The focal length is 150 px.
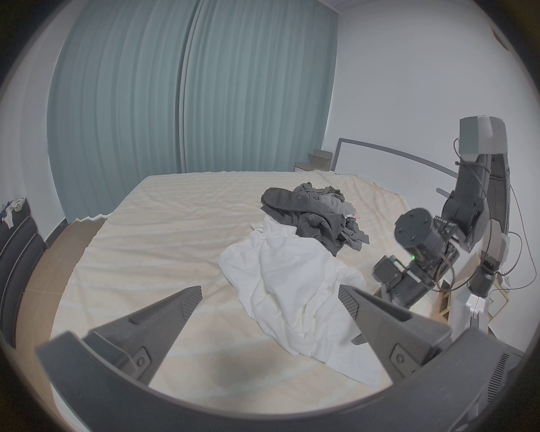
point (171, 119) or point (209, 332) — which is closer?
point (209, 332)

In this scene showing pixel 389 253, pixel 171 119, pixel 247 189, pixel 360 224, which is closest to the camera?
pixel 389 253

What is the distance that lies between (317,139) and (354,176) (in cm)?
91.6

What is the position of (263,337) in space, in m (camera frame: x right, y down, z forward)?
(-0.010, 0.221, 0.217)

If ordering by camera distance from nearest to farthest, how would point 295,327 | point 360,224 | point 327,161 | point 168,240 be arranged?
1. point 295,327
2. point 168,240
3. point 360,224
4. point 327,161

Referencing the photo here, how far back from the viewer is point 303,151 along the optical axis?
1813 mm

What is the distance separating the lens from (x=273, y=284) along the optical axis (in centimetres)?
26.0

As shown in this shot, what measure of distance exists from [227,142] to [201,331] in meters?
1.495

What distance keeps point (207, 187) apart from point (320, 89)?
1.829m

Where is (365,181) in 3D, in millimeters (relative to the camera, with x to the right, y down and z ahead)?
(829, -297, 1097)

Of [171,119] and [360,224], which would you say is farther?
[171,119]

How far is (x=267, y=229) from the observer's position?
0.471 metres

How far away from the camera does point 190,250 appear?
0.381m

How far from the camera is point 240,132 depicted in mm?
1325

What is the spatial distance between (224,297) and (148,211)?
54.1 cm

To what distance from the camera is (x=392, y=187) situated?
105.5cm

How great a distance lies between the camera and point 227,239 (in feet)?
1.475

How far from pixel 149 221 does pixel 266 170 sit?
4.577 feet

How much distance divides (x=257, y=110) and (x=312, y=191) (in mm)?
1214

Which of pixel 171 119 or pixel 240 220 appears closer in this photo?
pixel 240 220

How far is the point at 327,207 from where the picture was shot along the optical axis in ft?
1.924

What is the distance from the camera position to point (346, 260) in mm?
415

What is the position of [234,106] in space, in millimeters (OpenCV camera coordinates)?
(-330, -1054, 1182)
